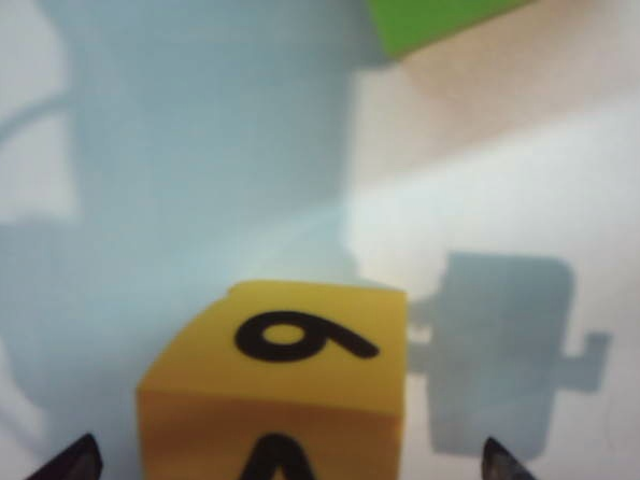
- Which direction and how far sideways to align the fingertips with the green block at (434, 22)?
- Right: 21 millimeters
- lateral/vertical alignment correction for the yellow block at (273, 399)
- Left: 1 millimeter, up: 17 millimeters
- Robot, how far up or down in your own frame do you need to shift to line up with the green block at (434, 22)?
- Up: 75 millimeters
